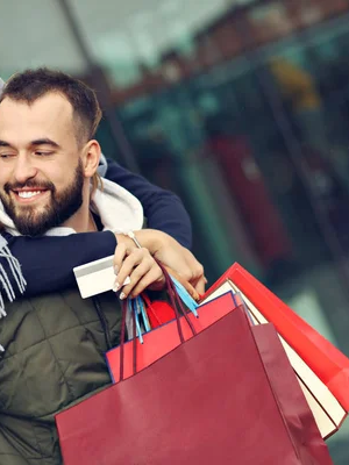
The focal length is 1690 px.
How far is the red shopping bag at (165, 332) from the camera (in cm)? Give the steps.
Edge pixels: (109, 368), (239, 303)
Real size ≈ 20.0 cm
Apparent size = sqrt((239 - 109)^2 + (368 - 303)^2) = 145 px
Distance = focal length * real size / apparent size = 1690 * 20.0 / 145 = 233.1 cm
